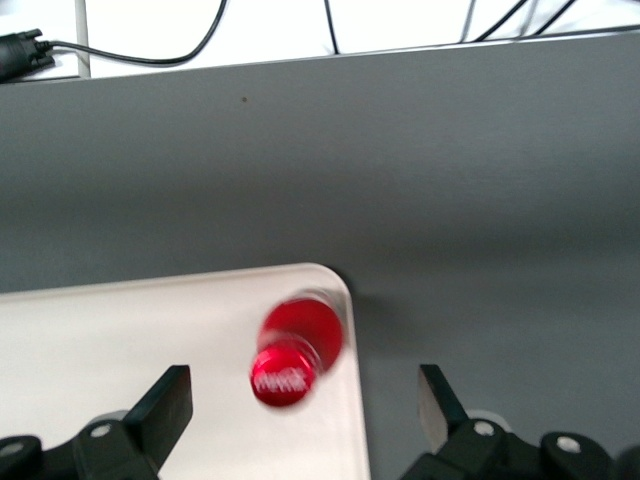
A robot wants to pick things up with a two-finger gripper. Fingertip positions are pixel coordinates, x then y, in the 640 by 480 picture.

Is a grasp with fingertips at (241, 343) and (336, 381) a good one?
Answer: Yes

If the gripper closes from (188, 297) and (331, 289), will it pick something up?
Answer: No

